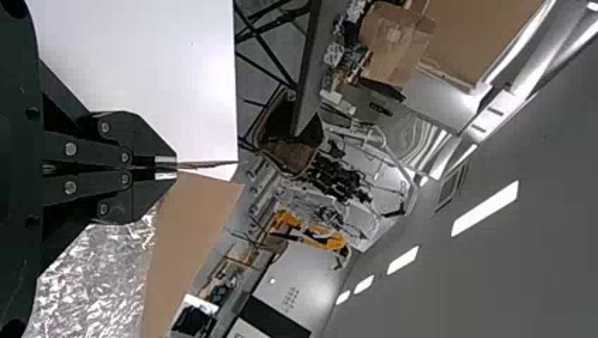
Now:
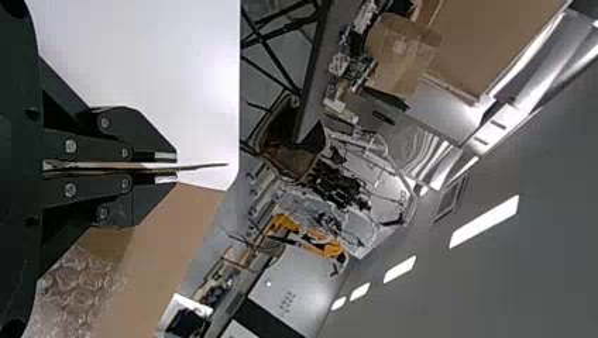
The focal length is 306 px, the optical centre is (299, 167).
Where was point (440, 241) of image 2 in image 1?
[442, 230]
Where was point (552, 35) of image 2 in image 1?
[547, 17]
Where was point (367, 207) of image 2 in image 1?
[368, 199]
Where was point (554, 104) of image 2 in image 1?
[551, 89]
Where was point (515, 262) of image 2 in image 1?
[517, 247]
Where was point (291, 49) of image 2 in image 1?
[285, 42]
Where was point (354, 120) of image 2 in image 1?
[351, 111]
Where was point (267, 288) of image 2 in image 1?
[271, 285]
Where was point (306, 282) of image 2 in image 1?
[310, 277]
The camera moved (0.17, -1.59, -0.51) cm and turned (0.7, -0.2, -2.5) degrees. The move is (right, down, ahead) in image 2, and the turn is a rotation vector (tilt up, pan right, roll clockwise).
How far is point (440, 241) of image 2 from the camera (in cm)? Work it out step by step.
Same point in image 1: (442, 230)
Lens distortion: small
Without the rotation = (442, 230) rotated by (-0.7, 0.2, 2.5) degrees = (441, 240)
Shift in x = 441 - 440 = 1 px, too small to triangulate
Depth by eye ≈ 460.7 cm
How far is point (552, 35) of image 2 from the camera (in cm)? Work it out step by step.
Same point in image 1: (547, 17)
Lens distortion: small
Without the rotation = (547, 17) rotated by (-0.7, 0.2, 2.5) degrees = (554, 32)
Shift in y = 32 - 35 = -3 px, too small to triangulate
Depth by eye ≈ 288.1 cm
